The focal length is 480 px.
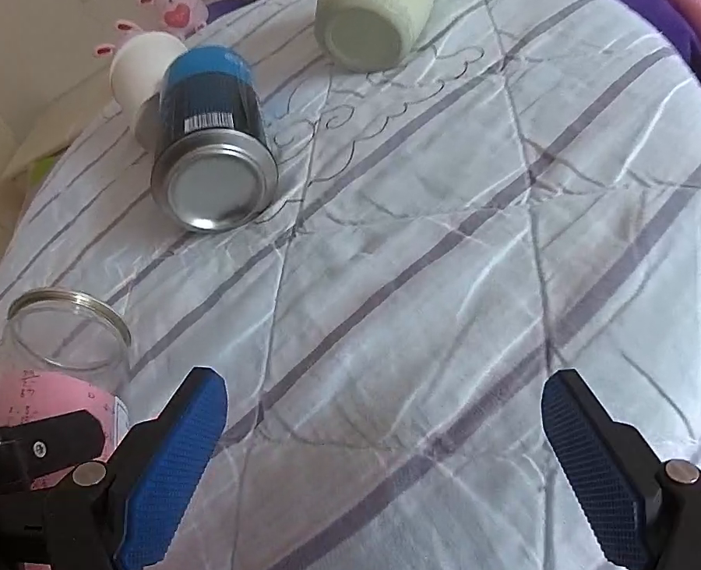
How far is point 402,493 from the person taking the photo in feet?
0.46

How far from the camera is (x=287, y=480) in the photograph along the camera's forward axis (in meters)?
0.16

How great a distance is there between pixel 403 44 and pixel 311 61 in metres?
0.09

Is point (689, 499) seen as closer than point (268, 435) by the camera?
Yes

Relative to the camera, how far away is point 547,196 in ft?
0.58

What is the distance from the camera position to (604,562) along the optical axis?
11.0cm

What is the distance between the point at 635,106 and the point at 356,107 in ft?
0.49

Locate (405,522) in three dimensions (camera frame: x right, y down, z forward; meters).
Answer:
(0.016, 0.073, 0.135)

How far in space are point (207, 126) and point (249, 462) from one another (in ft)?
0.48

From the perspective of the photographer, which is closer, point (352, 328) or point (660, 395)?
point (660, 395)

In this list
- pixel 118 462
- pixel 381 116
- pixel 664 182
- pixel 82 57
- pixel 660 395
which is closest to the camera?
pixel 118 462

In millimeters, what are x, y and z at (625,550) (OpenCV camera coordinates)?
(46, 47, 64)

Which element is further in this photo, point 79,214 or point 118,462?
point 79,214

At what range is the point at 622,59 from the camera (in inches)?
7.85

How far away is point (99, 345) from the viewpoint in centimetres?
20.6

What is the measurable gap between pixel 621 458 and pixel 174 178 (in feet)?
0.69

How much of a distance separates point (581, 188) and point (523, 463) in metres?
0.11

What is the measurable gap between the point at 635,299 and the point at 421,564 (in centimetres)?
10.9

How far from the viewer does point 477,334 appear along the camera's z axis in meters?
0.16

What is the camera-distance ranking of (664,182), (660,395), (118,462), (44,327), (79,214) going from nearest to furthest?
(118,462)
(660,395)
(664,182)
(44,327)
(79,214)

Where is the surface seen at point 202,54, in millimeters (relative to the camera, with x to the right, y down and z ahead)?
(-93, -139, 261)

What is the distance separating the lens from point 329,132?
25.6cm

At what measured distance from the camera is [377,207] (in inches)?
8.26
